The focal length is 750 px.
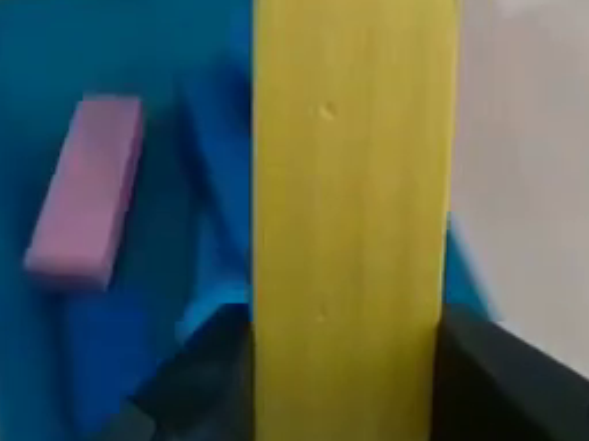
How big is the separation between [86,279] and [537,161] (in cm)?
16.7

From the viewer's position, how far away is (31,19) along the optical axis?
24.6 cm

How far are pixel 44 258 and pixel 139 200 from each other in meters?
0.043

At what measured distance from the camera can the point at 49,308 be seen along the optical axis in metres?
0.230

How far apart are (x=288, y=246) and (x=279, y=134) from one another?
0.014 meters

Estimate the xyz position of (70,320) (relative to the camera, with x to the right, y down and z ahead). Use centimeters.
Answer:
(-6.9, 3.1, 22.5)

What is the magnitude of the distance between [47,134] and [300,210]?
0.597 ft

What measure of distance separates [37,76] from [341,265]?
18.8 cm

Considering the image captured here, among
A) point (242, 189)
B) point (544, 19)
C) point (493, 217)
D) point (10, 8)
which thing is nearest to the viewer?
point (242, 189)

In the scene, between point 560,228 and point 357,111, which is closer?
point 357,111

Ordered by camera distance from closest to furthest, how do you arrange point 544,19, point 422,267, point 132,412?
point 132,412 → point 422,267 → point 544,19

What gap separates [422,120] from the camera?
0.297 feet

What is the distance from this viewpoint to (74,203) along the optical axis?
22.5cm

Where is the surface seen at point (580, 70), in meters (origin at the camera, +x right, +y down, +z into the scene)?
(0.113, -0.060, 0.297)

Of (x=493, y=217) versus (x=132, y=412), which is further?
(x=493, y=217)

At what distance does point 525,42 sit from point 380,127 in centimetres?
23.5

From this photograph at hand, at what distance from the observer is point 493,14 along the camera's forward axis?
307 millimetres

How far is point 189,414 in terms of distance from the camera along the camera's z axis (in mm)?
71

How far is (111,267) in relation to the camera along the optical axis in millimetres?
231

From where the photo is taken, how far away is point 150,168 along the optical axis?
0.254 meters

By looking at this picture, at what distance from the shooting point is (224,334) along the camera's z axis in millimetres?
93

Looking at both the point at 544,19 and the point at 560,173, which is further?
the point at 544,19

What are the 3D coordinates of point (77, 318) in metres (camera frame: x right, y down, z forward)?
(-0.067, 0.030, 0.225)
